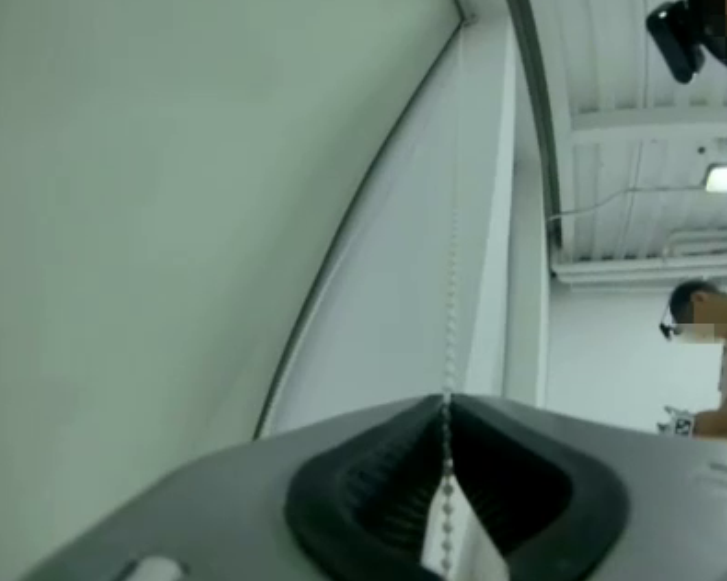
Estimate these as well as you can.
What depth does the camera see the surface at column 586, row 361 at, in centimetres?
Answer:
It's about 172.9 cm away.
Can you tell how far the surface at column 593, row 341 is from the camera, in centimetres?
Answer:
Around 175.6 cm.
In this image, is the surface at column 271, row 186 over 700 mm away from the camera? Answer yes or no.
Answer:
No.
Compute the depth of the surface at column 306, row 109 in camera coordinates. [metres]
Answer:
The surface at column 306, row 109 sits about 0.293 m away.
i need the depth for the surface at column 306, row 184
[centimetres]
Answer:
That's 31.1 cm.
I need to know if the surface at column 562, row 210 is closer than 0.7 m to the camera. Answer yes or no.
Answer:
No.
